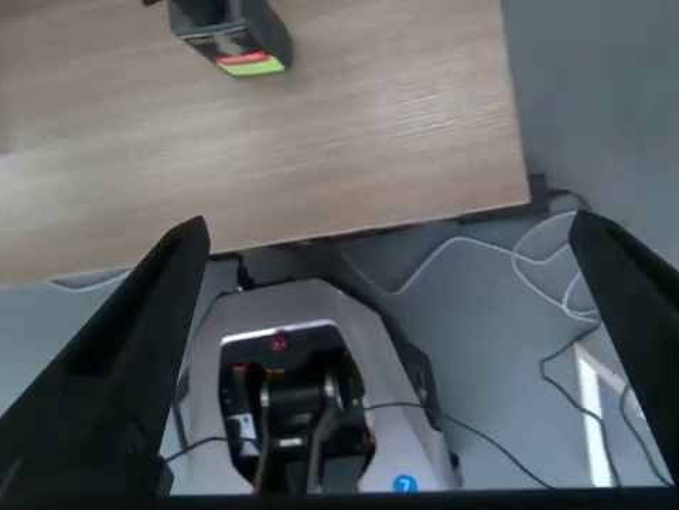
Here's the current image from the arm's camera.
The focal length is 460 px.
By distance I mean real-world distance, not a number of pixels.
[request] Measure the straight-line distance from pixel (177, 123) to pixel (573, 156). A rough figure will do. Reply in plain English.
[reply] Looks like 976 mm.
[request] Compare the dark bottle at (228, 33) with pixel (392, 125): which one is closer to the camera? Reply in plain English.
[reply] the dark bottle at (228, 33)
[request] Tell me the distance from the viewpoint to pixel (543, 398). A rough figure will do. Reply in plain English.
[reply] The depth is 1124 mm.
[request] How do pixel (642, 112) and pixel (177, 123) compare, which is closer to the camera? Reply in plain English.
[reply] That would be pixel (177, 123).
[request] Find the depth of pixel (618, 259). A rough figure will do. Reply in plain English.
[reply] It's 97 mm away.
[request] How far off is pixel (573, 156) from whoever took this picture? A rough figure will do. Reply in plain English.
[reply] 1095 mm or so.
